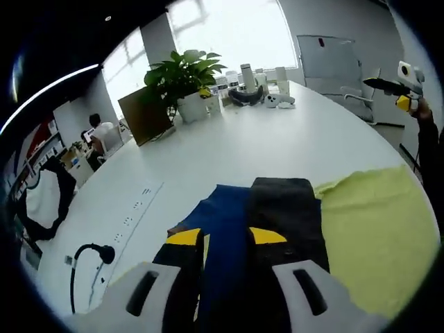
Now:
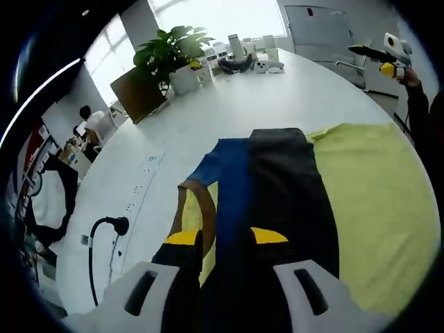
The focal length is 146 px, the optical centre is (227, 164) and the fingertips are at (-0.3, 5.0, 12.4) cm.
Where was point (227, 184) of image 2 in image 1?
[219, 238]
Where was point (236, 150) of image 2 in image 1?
[234, 199]
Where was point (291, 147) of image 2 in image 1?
[296, 202]
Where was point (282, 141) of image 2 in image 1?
[287, 193]
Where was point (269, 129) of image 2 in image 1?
[274, 178]
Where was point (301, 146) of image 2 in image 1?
[307, 201]
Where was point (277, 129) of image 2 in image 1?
[282, 179]
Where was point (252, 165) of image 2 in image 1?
[250, 218]
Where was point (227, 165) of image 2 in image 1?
[223, 216]
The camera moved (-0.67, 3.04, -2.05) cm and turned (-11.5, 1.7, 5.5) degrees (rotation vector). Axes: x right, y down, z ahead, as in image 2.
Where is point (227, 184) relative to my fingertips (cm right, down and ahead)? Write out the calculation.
In image 1: (219, 238)
Lens distortion: too large to triangulate
Depth ≈ 19.1 cm
Right of the camera = (x - centre x) · depth / focal length = (227 - 227) · 19.1 / 146 = 0.0 cm
Down from the camera = (y - centre y) · depth / focal length = (184 - 164) · 19.1 / 146 = 2.6 cm
From the fingertips = (right, down, depth) - fingertips = (0.0, 2.6, 19.1) - (-0.3, 5.0, 12.4) = (0.3, -2.4, 6.7) cm
Would the fingertips close on that exact spot? no
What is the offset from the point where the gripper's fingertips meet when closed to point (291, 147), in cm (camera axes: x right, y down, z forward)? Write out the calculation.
In image 1: (296, 202)
Lens distortion: too large to triangulate
Depth ≈ 19.0 cm
Right of the camera ≈ 9.0 cm
Down from the camera ≈ -2.4 cm
From the fingertips = (right, down, depth) - fingertips = (9.0, -2.4, 19.0) - (-0.3, 5.0, 12.4) = (9.3, -7.4, 6.6) cm
Would the fingertips close on that exact spot? no
